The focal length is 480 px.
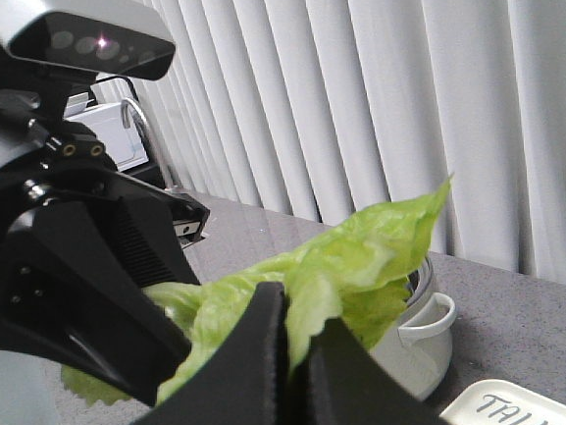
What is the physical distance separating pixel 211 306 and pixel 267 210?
1207 mm

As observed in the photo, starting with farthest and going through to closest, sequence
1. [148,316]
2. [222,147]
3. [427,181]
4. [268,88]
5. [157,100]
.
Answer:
[157,100], [222,147], [268,88], [427,181], [148,316]

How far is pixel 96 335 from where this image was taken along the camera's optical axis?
0.538ft

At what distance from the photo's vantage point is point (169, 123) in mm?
1666

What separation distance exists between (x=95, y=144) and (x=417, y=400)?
0.533ft

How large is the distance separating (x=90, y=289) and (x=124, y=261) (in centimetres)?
3.1

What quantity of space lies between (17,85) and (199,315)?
0.420ft

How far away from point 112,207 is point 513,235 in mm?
693

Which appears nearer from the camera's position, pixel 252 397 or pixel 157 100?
pixel 252 397

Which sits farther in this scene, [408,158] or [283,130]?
[283,130]

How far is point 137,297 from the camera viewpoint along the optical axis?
0.161 m

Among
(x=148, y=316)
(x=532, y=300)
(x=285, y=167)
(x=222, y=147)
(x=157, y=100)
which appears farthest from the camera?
(x=157, y=100)

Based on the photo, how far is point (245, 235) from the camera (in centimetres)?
121.9

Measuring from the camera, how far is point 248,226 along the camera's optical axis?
4.157ft

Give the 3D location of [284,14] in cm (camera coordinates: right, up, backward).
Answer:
(0.4, 39.6, -96.3)

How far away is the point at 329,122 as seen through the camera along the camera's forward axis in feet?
3.325

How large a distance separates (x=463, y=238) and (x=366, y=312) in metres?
0.744

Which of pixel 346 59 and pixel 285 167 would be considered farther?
pixel 285 167

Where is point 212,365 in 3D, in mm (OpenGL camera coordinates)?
(-11, -25, -80)

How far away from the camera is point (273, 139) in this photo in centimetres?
125.9

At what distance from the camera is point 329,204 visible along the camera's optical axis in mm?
1110

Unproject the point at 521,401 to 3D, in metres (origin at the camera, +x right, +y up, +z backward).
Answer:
(0.253, -0.201, -0.525)

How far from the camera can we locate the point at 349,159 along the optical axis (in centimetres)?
97.2
